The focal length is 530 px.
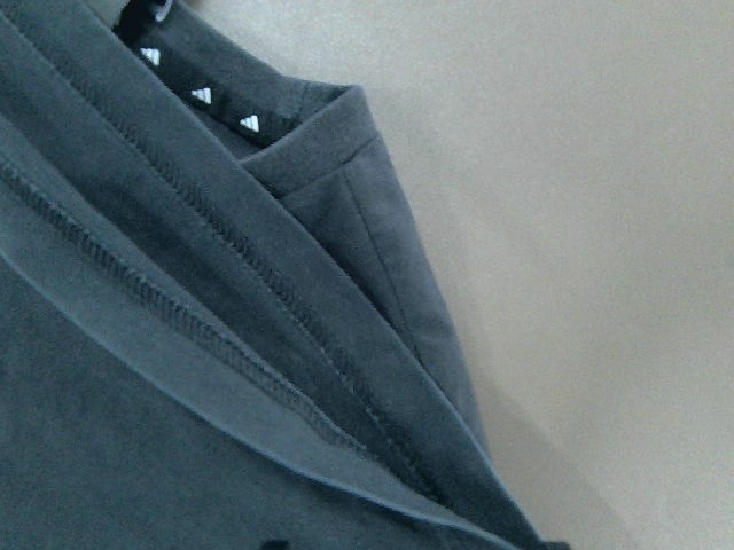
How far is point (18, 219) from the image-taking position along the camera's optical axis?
155mm

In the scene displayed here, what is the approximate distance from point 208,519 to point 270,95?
0.130m

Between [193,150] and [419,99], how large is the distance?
0.071 m

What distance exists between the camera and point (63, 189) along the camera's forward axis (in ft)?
0.525

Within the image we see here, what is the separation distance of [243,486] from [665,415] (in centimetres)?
12.9

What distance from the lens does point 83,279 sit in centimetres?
15.2

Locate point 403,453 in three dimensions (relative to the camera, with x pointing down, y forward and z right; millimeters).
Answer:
(52, 154, 10)

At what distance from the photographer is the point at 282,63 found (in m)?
0.171

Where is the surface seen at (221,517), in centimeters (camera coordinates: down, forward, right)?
(7.3, 15.8, -4.4)

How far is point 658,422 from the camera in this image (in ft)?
0.525

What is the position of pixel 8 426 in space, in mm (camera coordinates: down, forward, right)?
(48, 164, -112)

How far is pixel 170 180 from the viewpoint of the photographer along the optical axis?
0.158m

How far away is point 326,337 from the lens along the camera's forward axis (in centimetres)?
15.6

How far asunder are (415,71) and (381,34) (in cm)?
1.6

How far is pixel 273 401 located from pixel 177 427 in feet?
0.105

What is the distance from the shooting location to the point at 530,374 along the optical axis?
0.533 ft

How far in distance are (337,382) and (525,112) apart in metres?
0.101

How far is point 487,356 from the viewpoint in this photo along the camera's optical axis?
0.536ft
